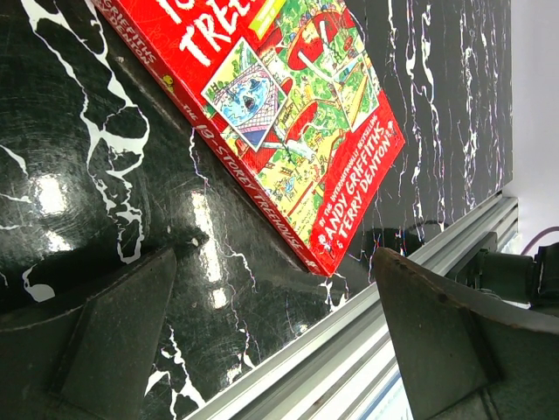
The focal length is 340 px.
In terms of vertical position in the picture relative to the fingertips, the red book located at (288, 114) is further up.
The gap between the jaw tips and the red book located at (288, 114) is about 3.1 inches.
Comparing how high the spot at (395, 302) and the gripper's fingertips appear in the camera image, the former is lower.
